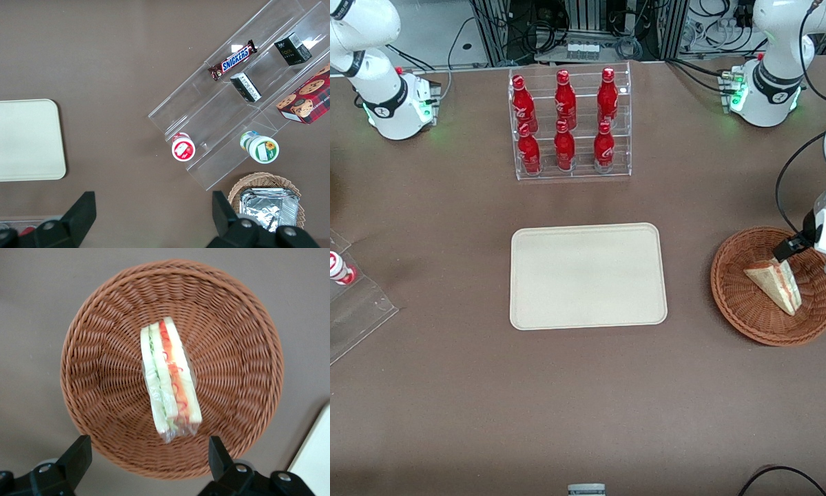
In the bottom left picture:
<question>Any idea how wide the rough woven wicker basket located at [103, 377] is?
(A) 0.455 m
(B) 0.718 m
(C) 0.183 m
(D) 0.288 m</question>
<answer>(D)</answer>
<question>Between the rough woven wicker basket located at [103, 377] and the sandwich located at [169, 380], which is at greater depth?
(A) the sandwich
(B) the rough woven wicker basket</question>
<answer>(B)</answer>
